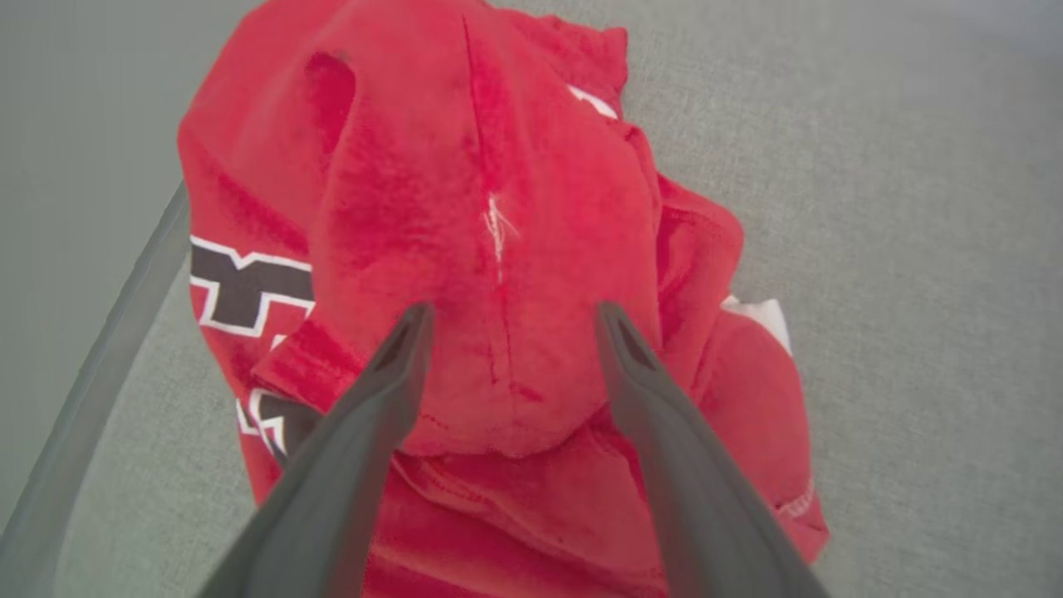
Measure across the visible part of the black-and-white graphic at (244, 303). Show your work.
Real span ≈ 3.0 cm
Endpoints: (237, 334), (257, 252)
Apparent span = √((257 − 237)² + (334 − 252)²) = 84 px
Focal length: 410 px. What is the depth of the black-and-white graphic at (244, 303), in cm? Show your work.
Distance = focal length × real span / apparent span = 410 × 3.0 / 84 = 14.6 cm
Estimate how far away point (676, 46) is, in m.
0.219
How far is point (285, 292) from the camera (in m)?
0.142
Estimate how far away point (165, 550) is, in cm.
15.4
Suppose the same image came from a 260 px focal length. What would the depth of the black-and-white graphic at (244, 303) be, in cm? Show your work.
Distance = focal length × real span / apparent span = 260 × 3.0 / 84 = 9.3 cm
